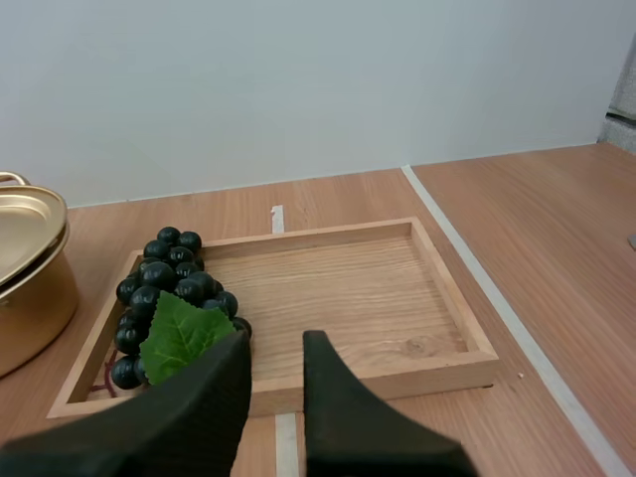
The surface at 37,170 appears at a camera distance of 44.6 cm.
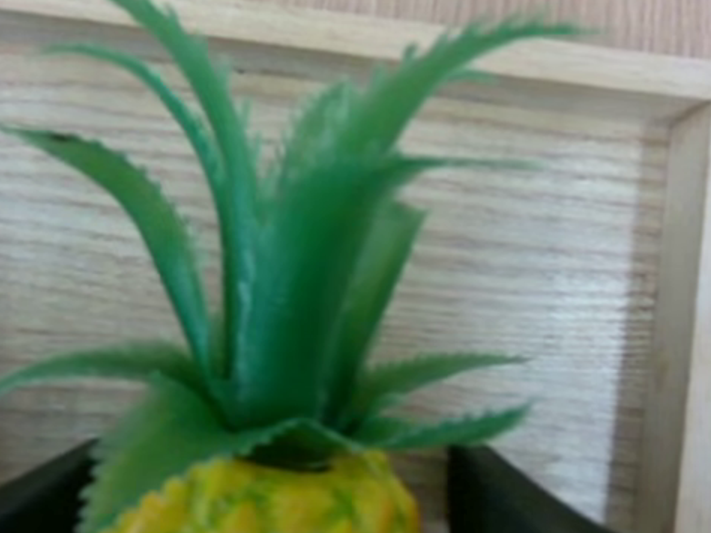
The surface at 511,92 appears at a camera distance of 12.2 cm.
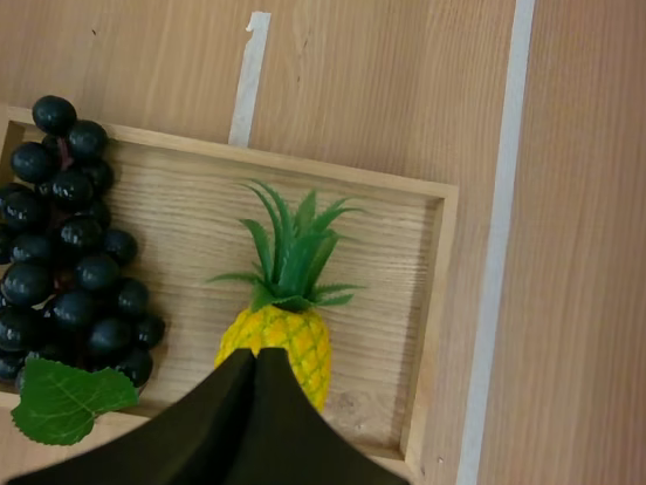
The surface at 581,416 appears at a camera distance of 27.6 cm.
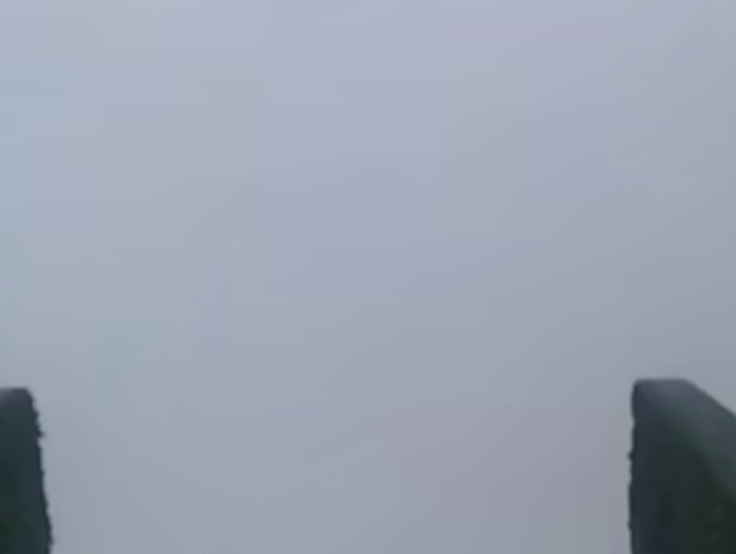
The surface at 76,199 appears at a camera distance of 38.3 cm.
